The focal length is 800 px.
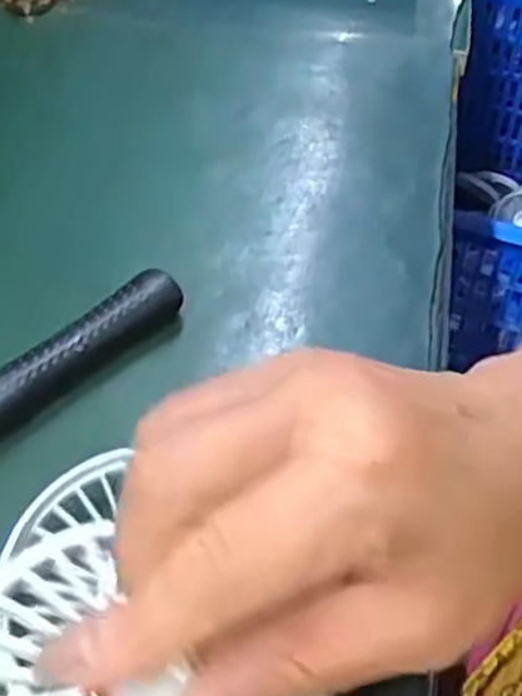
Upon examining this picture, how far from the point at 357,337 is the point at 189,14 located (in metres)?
0.230

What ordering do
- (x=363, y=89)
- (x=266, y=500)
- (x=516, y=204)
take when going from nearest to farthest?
(x=266, y=500)
(x=363, y=89)
(x=516, y=204)

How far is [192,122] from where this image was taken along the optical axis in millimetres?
399

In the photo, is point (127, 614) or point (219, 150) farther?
point (219, 150)

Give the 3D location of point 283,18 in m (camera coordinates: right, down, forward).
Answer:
(0.013, -0.185, 0.432)

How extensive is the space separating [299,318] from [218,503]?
0.518 feet

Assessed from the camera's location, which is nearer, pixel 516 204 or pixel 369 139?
pixel 369 139

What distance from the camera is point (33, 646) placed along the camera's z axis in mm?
194

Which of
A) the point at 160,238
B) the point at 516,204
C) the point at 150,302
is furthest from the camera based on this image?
the point at 516,204

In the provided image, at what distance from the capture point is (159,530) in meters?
0.181

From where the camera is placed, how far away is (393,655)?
186 mm

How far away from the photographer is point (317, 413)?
178 millimetres

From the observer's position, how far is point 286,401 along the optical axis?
0.181m

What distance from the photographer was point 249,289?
335 mm

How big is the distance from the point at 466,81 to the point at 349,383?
114.4 centimetres

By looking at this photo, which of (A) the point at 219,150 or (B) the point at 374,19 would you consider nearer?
(A) the point at 219,150

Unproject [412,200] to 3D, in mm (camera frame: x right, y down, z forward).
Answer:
(68, -66, 356)

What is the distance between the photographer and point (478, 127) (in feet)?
4.083

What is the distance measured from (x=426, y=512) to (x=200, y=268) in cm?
19.2

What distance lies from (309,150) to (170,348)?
124mm

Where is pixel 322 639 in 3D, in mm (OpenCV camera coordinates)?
(13, 62, 182)

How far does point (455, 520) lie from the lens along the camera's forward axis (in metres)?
0.180

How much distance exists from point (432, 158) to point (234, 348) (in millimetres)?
134
